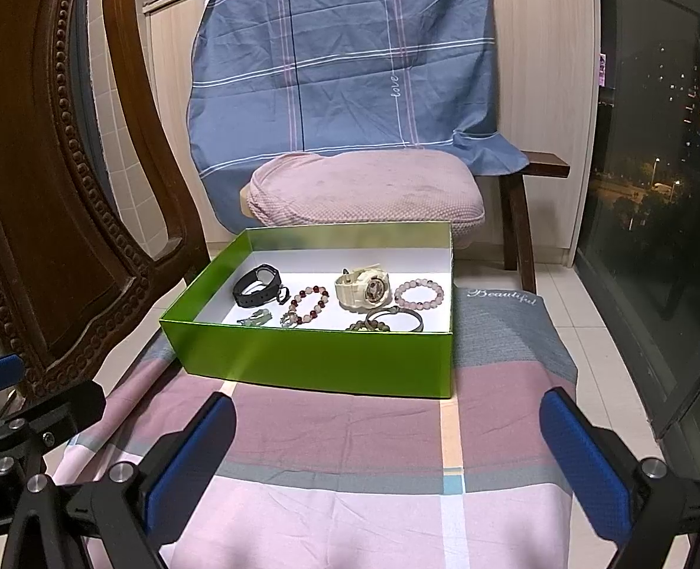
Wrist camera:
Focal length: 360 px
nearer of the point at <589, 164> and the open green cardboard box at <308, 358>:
open green cardboard box at <308, 358>
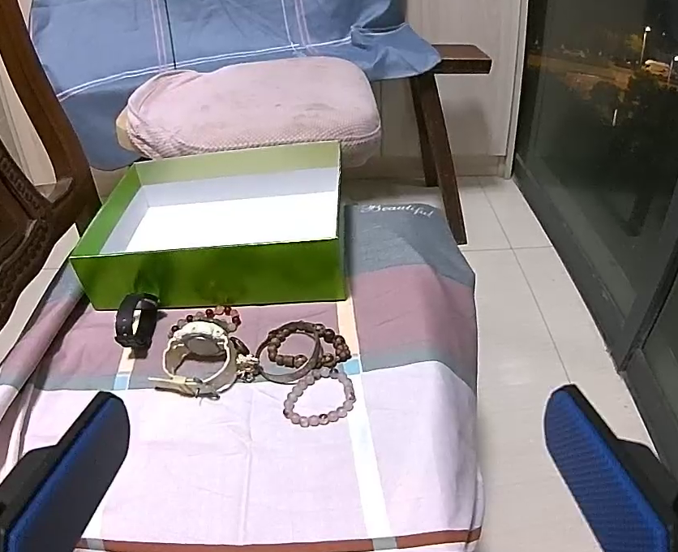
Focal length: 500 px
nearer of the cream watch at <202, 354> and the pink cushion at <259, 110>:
cream watch
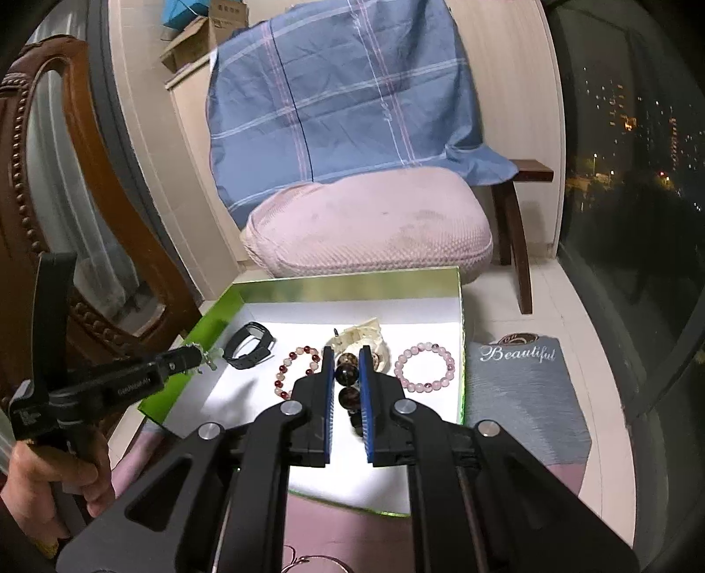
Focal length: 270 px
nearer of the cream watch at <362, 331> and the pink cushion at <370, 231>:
cream watch
